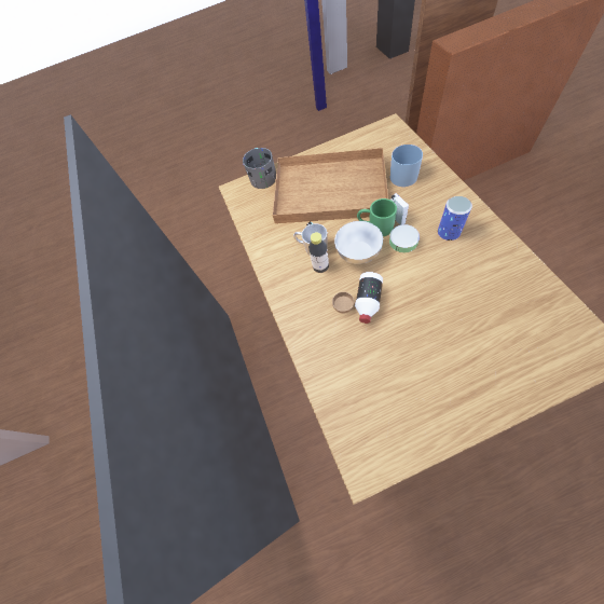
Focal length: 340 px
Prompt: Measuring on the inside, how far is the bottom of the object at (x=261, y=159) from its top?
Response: 8.5 cm

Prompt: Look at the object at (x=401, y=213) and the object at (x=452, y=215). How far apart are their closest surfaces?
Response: 9.8 cm

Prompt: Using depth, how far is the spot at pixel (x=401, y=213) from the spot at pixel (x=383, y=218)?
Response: 8.2 cm

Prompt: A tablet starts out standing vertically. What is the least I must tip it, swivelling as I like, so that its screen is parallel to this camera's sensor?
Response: 61 degrees

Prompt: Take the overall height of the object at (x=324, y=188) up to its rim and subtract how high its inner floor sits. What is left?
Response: 4.0 cm

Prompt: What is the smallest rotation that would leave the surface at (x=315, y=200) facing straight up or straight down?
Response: 0 degrees

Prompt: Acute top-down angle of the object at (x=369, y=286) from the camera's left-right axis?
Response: 77 degrees

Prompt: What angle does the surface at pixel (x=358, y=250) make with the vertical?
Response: 90 degrees

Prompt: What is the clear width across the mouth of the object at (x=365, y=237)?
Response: 13.4 cm

